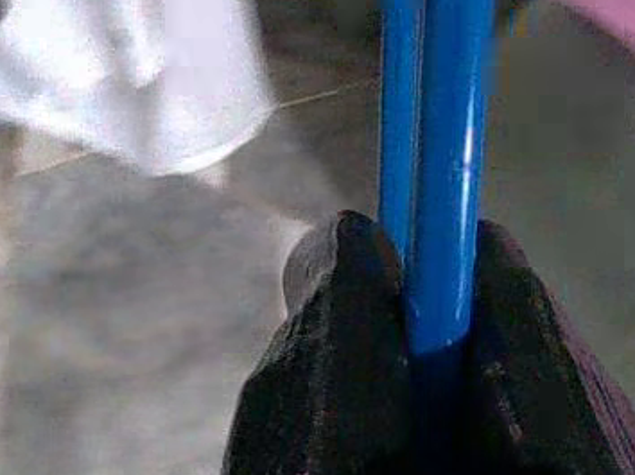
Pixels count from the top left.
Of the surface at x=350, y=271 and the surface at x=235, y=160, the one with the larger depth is the surface at x=235, y=160.
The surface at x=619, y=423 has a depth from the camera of 61 millimetres.
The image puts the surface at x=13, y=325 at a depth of 793 millimetres.
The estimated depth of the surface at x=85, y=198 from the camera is 863 millimetres.
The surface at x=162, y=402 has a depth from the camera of 760 millimetres.
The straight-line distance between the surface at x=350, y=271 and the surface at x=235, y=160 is 828 millimetres.
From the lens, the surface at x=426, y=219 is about 67 millimetres away.
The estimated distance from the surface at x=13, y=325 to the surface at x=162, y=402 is 187 millimetres.
